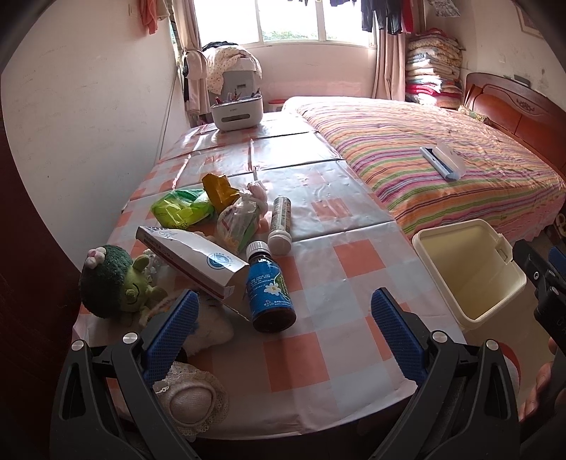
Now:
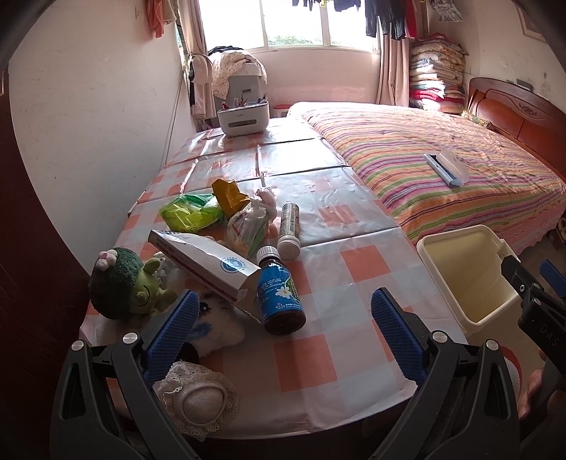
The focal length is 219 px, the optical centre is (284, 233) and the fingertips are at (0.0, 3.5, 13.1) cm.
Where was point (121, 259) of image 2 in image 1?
[109, 256]
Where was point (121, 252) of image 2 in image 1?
[110, 249]
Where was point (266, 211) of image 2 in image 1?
[256, 205]
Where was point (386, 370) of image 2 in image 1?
[381, 369]
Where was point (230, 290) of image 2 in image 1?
[216, 287]
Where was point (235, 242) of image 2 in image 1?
[225, 237]
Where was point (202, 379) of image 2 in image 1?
[190, 379]
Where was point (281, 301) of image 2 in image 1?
[270, 298]
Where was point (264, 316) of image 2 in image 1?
[252, 314]
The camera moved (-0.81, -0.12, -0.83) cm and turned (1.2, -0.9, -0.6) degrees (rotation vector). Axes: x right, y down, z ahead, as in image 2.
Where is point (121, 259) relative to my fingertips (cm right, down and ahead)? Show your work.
Same point in image 1: (109, 256)
Lens distortion: too large to triangulate
Depth ~ 20.7 cm
Right of the camera ~ -19.6 cm
Down from the camera ~ 3.2 cm
Offset = (right, down, depth) - fingertips = (-19.6, 3.2, 20.7) - (0.0, 3.5, 13.1) = (-19.6, -0.3, 7.6) cm
If I closed now, would that point be between the fingertips? no
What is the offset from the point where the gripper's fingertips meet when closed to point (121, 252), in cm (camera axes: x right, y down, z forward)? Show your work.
Same point in image 1: (110, 249)
Lens distortion: too large to triangulate
Depth ~ 22.1 cm
Right of the camera ~ -20.8 cm
Down from the camera ~ 2.4 cm
Offset = (right, down, depth) - fingertips = (-20.8, 2.4, 22.1) - (0.0, 3.5, 13.1) = (-20.8, -1.1, 9.0) cm
If I closed now, would that point be between the fingertips? no
